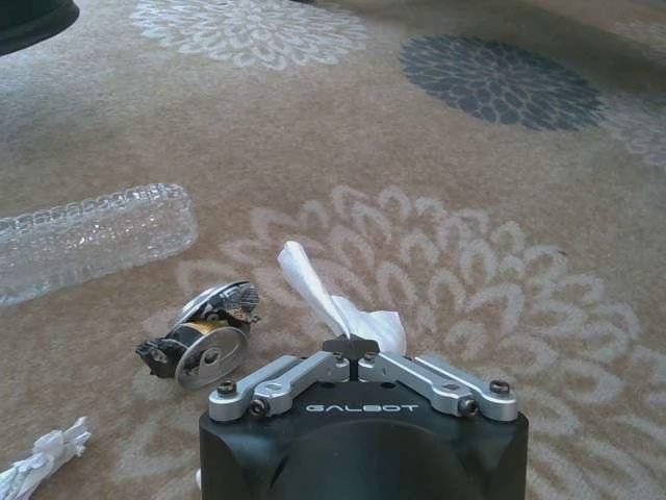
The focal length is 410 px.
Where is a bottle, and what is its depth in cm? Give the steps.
Pixel: (73, 244)
Edge pixels: (83, 201), (101, 275)
Size in pixels = √((101 − 83)² + (275 − 201)²) = 76 px
Actual size ≈ 6.0 cm
Distance from the camera = focal length × actual size / size in pixels = 410 × 6.0 / 76 = 32.4 cm
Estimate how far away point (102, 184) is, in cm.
41.4
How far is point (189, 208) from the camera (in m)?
0.336
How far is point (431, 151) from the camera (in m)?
0.529
